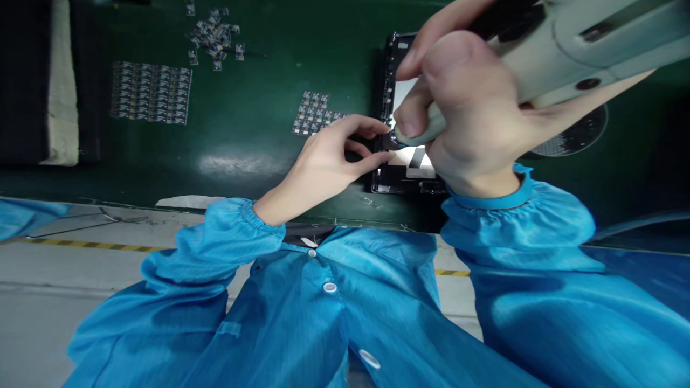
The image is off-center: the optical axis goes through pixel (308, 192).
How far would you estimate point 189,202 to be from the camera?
0.24 m

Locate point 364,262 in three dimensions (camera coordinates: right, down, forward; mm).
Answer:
(112, 186, 337)

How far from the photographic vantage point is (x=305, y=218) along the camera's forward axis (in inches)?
9.65

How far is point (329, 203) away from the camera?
24.3 cm

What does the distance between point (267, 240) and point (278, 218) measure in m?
0.05

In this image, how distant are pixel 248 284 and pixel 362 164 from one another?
321mm

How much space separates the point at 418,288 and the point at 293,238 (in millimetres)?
272

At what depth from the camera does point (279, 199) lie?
7.02 inches

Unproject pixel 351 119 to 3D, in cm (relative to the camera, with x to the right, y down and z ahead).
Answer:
(4.2, -9.4, 16.6)

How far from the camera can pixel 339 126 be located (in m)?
0.16

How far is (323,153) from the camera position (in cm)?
16.4

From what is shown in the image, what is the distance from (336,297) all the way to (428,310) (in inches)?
4.92

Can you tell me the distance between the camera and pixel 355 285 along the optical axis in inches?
10.95

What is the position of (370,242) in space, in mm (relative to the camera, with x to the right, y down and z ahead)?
(139, 153, 381)

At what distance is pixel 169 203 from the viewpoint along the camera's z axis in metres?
0.24

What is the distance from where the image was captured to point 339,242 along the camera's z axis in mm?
363

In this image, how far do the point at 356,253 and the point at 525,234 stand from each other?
0.25 m

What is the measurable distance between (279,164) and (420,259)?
1.306ft
